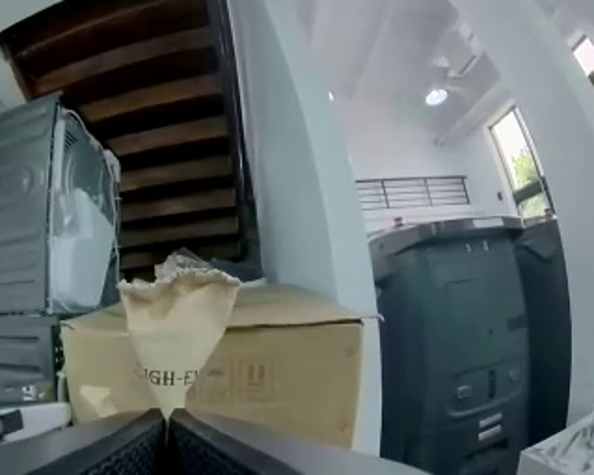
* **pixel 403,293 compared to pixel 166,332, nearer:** Pixel 166,332.
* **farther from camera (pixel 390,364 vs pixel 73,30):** Pixel 73,30.
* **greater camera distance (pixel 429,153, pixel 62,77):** Pixel 429,153.
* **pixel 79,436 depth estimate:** 0.056 m.
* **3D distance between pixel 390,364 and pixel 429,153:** 3.199 m.
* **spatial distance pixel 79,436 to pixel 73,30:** 1.881 m.
